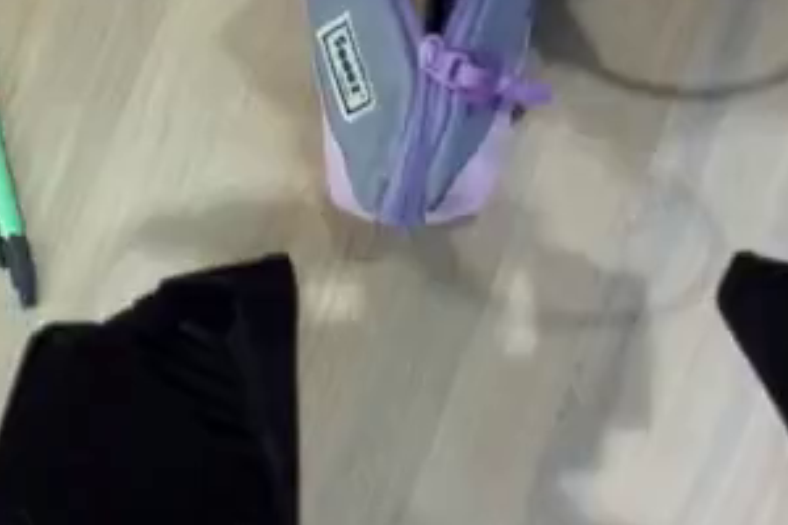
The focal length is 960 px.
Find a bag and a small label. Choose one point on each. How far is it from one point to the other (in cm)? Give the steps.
Bag: pixel (424, 90), depth: about 34.3 cm
Small label: pixel (337, 38), depth: about 38.0 cm
Offset across the image: about 3.9 cm
Depth offset = 38.0 - 34.3 = 3.7 cm
Distance = sqrt(offset across the image^2 + depth offset^2) = sqrt(3.9^2 + 3.7^2) = 5.4 cm
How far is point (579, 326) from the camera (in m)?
0.42
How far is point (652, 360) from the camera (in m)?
0.41
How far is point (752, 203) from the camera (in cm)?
41.9
